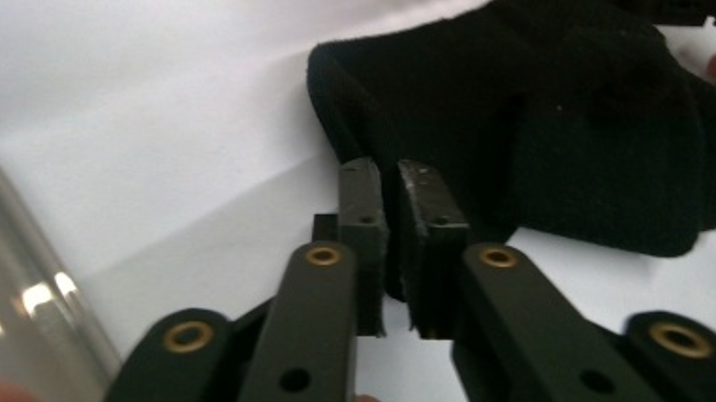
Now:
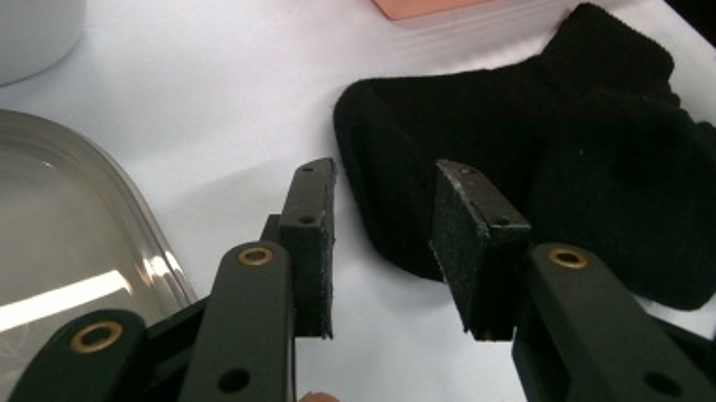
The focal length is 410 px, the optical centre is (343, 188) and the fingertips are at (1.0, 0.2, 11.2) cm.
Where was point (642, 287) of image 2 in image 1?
[635, 241]
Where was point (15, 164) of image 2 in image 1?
out of view
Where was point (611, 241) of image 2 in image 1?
[597, 200]
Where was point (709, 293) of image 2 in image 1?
[690, 241]
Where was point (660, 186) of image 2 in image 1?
[638, 127]
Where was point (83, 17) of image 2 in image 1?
out of view
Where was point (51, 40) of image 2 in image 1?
out of view
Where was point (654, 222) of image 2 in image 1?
[633, 168]
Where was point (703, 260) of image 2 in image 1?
[682, 196]
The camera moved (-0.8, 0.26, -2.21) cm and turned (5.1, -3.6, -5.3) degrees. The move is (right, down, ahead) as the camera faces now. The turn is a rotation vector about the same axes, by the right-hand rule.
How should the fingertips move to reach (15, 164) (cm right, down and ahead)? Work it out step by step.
Same point in image 1: out of view, so can't triangulate
Depth ≈ 9.7 cm
Right of the camera = (x − centre x) × depth ÷ focal length = (15 − 343) × 9.7 ÷ 410 = -7.8 cm
Down from the camera = (y − centre y) × depth ÷ focal length = (164 − 188) × 9.7 ÷ 410 = -0.6 cm
Offset = (right, down, depth) − fingertips = (-7.8, -0.6, 9.7) − (1.0, 0.2, 11.2) = (-8.8, -0.8, -1.5) cm
If I closed now, would that point be between the fingertips? no
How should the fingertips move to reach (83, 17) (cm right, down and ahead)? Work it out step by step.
Same point in image 1: out of view, so can't triangulate
Depth ≈ 11.7 cm
Right of the camera = (x − centre x) × depth ÷ focal length = (83 − 343) × 11.7 ÷ 410 = -7.4 cm
Down from the camera = (y − centre y) × depth ÷ focal length = (17 − 188) × 11.7 ÷ 410 = -4.9 cm
Offset = (right, down, depth) − fingertips = (-7.4, -4.9, 11.7) − (1.0, 0.2, 11.2) = (-8.4, -5.1, 0.5) cm
If I closed now, would that point be between the fingertips? no
